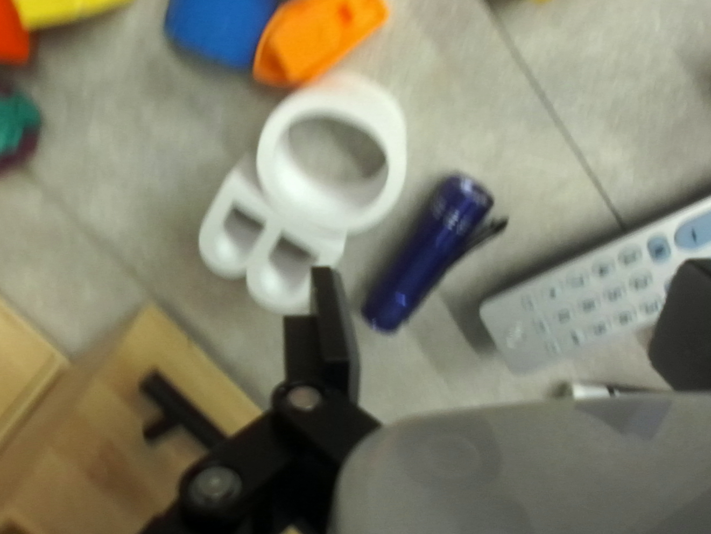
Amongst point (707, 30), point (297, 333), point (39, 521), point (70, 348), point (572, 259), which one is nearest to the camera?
point (297, 333)

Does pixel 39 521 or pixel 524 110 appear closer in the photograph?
pixel 39 521

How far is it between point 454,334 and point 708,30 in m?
0.185

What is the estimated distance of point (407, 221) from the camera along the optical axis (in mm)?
314

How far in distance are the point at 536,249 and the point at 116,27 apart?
0.795 ft

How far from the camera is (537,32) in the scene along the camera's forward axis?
267mm

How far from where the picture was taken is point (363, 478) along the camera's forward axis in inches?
2.97

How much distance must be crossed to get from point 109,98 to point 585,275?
0.257 meters

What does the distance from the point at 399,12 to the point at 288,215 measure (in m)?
0.104

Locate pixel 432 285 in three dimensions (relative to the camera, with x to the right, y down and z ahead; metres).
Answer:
(0.039, 0.010, 0.306)

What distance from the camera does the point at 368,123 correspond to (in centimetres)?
26.3

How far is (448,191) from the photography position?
288 millimetres

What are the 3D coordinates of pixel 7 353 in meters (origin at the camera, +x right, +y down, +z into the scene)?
(-0.220, 0.055, 0.345)

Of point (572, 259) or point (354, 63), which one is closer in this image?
point (354, 63)

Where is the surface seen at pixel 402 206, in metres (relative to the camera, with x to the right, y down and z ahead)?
(0.024, -0.032, 0.311)

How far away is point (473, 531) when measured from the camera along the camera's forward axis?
0.223ft

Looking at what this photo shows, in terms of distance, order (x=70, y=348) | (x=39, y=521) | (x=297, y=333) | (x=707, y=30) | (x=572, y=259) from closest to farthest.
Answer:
(x=297, y=333) → (x=39, y=521) → (x=707, y=30) → (x=572, y=259) → (x=70, y=348)

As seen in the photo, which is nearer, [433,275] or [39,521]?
[39,521]

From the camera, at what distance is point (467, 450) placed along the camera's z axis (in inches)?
3.05

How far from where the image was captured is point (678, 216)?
0.905ft

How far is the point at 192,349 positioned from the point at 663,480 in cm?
31.3

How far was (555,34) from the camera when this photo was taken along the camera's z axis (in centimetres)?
26.7

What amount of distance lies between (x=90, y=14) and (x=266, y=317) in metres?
0.189
